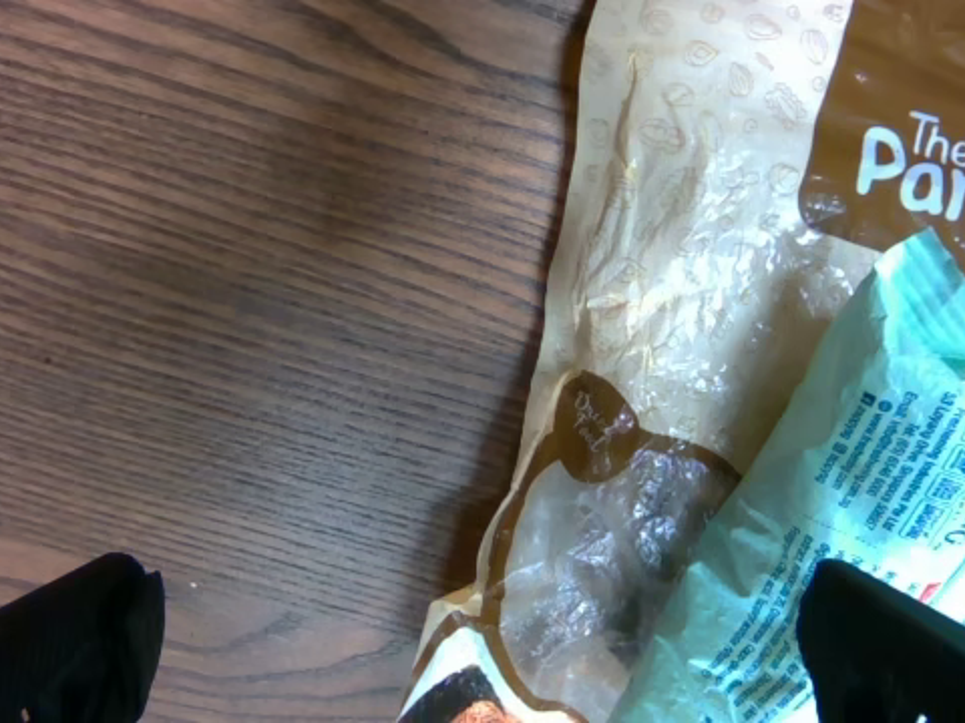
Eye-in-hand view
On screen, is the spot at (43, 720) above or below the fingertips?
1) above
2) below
2
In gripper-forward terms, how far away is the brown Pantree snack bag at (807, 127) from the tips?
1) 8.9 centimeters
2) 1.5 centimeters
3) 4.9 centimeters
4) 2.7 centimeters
3
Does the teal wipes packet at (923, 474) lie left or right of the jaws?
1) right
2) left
1
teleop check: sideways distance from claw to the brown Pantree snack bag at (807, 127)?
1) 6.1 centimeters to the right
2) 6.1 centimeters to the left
1
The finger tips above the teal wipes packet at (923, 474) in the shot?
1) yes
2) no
2
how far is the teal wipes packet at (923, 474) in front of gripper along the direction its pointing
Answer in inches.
0.2 inches
